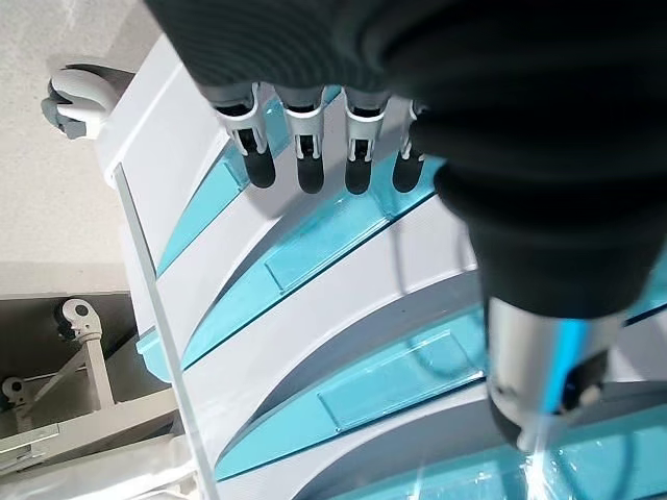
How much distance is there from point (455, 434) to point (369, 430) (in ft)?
0.163

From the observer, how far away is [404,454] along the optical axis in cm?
17.9

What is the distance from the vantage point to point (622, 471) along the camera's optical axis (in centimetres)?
12.9

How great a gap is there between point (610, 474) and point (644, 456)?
1.5cm

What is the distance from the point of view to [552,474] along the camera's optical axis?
141 millimetres

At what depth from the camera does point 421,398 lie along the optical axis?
17.4cm

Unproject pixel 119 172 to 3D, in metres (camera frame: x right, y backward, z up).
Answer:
(-0.250, -0.390, 0.121)

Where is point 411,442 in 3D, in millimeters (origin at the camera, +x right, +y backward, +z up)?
(47, -177, -94)

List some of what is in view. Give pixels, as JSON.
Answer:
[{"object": "blue drawer fronts", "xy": [344, 229]}]

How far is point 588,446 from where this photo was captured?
135 millimetres

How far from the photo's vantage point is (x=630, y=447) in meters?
0.128

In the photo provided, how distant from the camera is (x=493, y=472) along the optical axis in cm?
15.4

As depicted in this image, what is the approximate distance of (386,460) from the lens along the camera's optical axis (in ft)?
0.608

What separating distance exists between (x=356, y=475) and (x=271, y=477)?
76 millimetres
